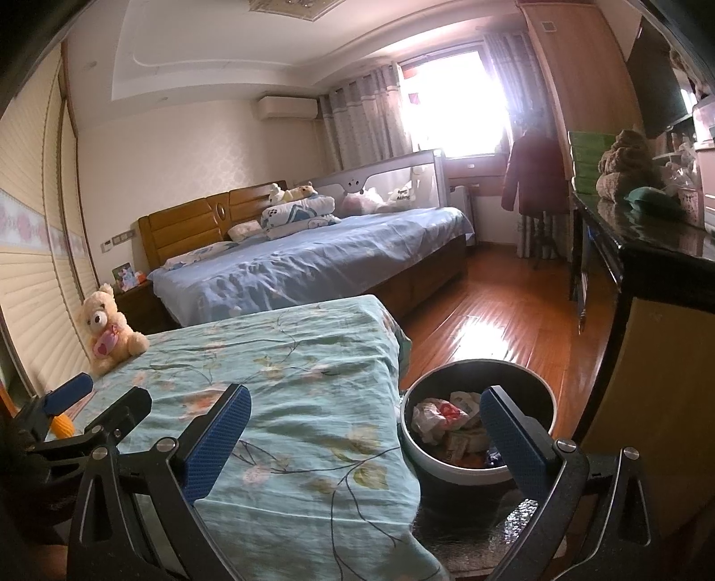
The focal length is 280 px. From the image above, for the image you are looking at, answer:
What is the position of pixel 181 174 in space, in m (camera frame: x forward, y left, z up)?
(2.114, 1.846, 1.349)

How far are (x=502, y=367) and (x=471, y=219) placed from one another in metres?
2.359

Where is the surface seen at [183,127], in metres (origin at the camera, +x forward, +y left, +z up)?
(1.979, 1.897, 1.905)

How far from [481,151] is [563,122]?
1297mm

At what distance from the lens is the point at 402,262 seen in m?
1.270

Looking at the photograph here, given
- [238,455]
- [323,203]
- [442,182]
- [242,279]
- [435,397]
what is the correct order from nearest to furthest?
[238,455], [435,397], [242,279], [442,182], [323,203]

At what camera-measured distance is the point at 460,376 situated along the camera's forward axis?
15.36 inches

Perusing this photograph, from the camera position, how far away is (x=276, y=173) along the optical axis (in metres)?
2.951

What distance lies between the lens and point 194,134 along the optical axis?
6.861 ft

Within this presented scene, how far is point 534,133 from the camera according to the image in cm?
152.7

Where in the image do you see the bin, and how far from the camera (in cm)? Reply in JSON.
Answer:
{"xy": [425, 458], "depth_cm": 25.2}

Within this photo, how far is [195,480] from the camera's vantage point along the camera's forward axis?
62 mm

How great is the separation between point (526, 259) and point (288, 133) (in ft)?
10.251

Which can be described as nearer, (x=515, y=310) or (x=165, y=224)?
(x=515, y=310)

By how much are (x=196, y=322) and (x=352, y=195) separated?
2.092 metres

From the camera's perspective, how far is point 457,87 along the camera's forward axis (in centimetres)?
204.0

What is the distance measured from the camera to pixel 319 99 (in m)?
2.955

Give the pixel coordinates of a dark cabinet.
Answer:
(661, 250)

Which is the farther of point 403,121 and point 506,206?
point 403,121
